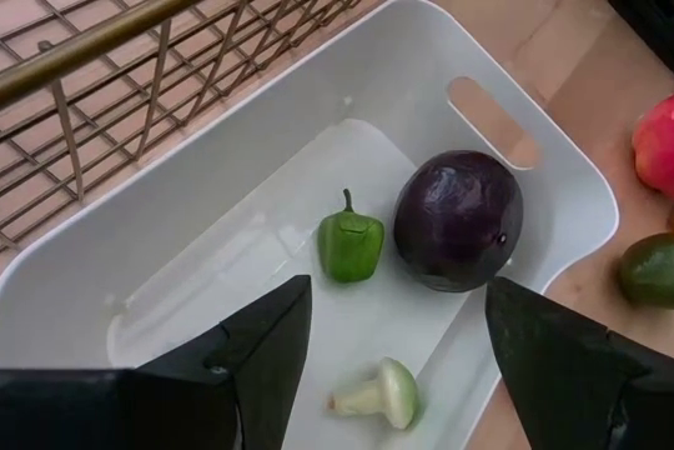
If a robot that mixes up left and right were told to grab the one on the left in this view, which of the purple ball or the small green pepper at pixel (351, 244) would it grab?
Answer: The purple ball.
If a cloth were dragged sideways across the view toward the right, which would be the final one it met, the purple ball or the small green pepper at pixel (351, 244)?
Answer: The purple ball.
